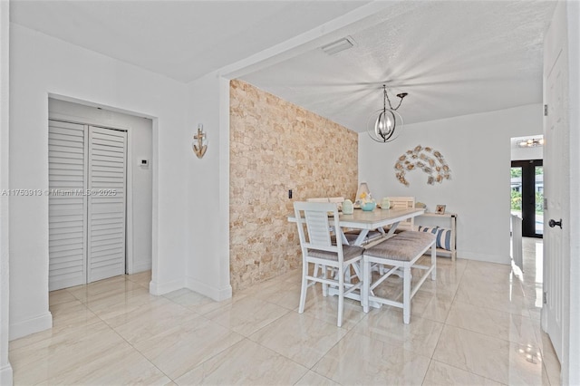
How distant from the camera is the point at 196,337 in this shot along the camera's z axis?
6.79ft

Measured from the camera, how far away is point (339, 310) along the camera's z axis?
2248 mm

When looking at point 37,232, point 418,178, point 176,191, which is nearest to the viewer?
point 37,232

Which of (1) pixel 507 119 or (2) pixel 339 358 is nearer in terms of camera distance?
(2) pixel 339 358

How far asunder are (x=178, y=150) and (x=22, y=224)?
149 centimetres

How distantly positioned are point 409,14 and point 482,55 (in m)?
1.08

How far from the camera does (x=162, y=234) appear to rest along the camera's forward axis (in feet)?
9.85

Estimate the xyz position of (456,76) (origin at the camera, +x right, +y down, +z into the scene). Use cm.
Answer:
(180, -126, 294)

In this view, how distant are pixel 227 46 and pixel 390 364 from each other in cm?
272

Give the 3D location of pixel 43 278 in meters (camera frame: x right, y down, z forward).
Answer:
(-2.00, 0.69, 2.19)

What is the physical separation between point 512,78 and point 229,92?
3.14 metres

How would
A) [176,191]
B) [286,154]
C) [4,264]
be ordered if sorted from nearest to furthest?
1. [4,264]
2. [176,191]
3. [286,154]

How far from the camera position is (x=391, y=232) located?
3373mm

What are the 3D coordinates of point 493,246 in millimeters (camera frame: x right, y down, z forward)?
(3187, 830, 4238)

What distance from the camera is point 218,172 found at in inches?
111

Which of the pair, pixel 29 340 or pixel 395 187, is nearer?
pixel 29 340

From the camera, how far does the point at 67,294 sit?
2926mm

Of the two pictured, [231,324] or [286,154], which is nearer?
[231,324]

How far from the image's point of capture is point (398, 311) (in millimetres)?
2508

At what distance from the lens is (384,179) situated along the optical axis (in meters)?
5.33

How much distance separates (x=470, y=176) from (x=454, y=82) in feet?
6.64

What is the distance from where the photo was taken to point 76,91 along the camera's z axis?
236 centimetres

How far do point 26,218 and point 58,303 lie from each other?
42.5 inches
